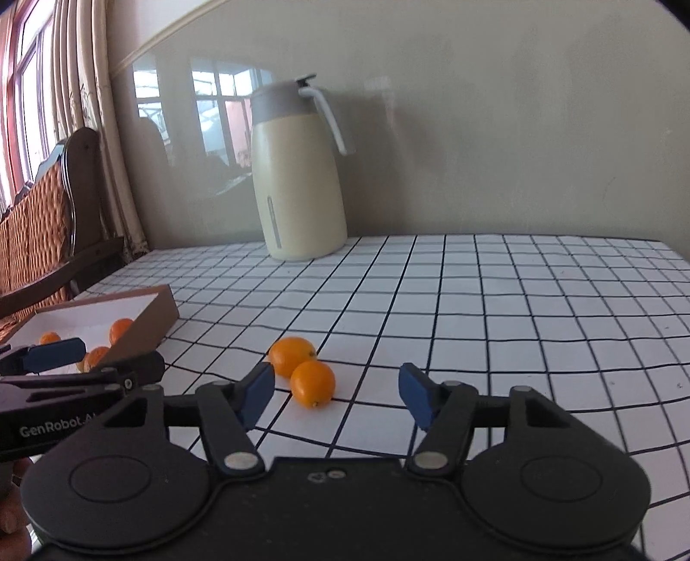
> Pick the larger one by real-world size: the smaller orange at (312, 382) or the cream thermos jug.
The cream thermos jug.
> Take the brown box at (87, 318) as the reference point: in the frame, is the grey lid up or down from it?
Up.
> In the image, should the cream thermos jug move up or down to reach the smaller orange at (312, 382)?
Down.
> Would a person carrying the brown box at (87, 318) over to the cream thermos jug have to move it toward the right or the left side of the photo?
Right.
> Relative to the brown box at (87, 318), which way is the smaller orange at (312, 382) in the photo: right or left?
Right.
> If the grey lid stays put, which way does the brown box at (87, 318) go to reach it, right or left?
Right.
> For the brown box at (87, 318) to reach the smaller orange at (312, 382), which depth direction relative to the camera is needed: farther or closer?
Closer.
